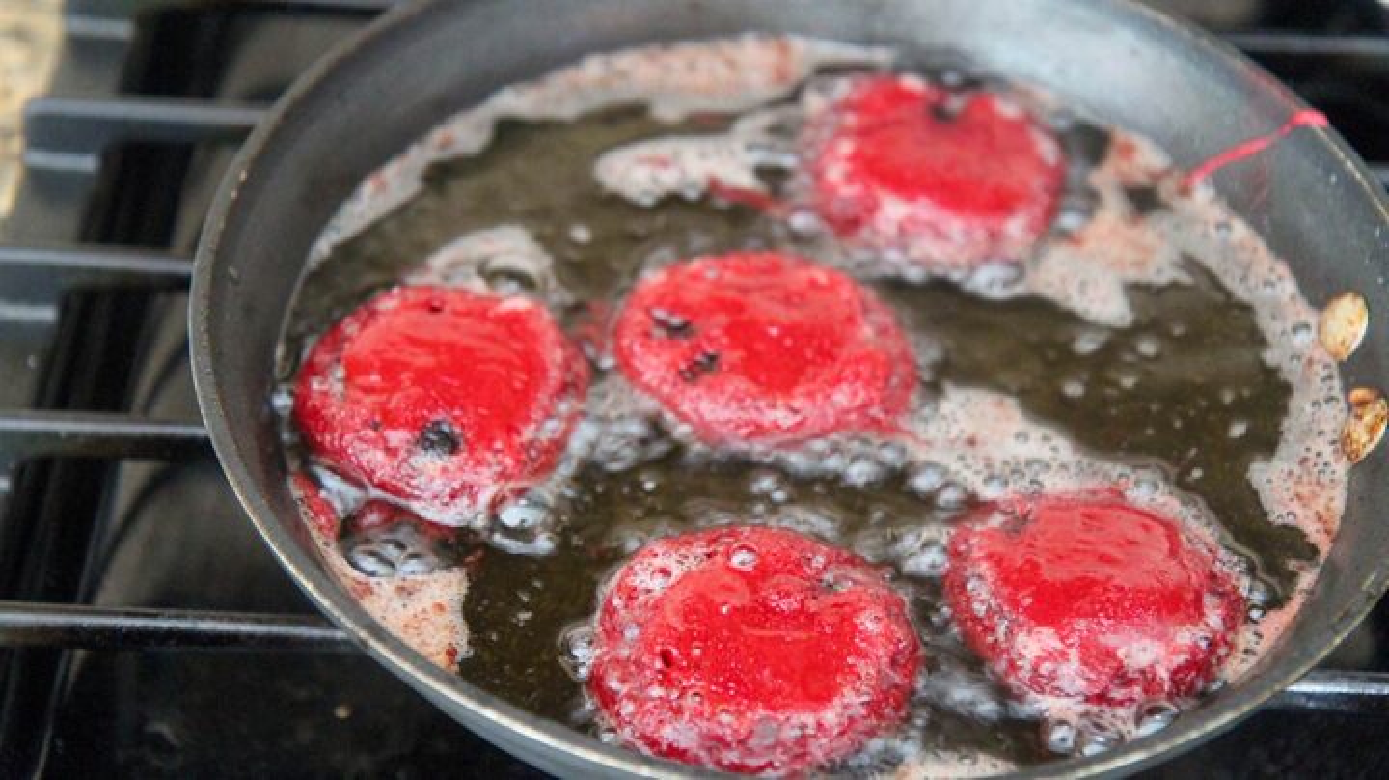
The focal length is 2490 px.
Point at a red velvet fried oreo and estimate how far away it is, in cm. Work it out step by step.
Pixel: (751, 651)
Endpoints: (597, 643), (917, 659)
Size in pixels = sqrt((917 - 597)**2 + (659 - 643)**2) = 320 px
Physical size ~ 5.7 cm
Distance = focal length * physical size / size in pixels = 2490 * 5.7 / 320 = 44.4 cm
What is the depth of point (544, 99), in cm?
55.7
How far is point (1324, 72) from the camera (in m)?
0.580
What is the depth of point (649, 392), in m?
0.496
